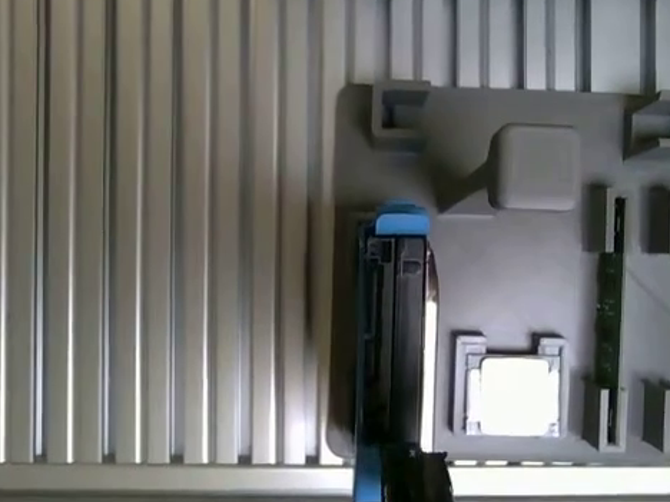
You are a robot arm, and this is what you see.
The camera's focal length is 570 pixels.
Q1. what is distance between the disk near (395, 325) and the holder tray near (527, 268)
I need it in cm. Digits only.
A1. 16.8

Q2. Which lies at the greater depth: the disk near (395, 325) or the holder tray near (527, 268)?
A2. holder tray

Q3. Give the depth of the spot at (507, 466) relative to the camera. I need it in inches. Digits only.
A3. 12.8

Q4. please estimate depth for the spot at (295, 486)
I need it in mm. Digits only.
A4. 331

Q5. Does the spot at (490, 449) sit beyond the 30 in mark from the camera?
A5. No

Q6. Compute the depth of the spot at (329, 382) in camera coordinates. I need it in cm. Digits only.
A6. 33.1

